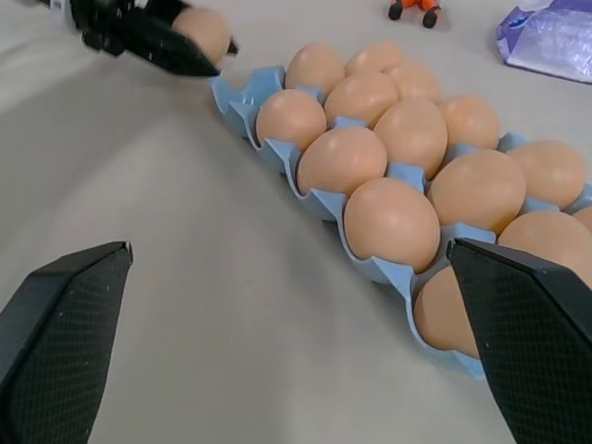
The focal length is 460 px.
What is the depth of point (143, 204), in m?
0.268
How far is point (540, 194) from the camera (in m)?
0.243
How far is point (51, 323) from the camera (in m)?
0.065
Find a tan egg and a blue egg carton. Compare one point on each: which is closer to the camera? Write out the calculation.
Tan egg: at (478, 192), depth ≈ 23.0 cm
Blue egg carton: at (241, 106), depth ≈ 29.3 cm
Comparison: 23.0 < 29.3
Closer: tan egg
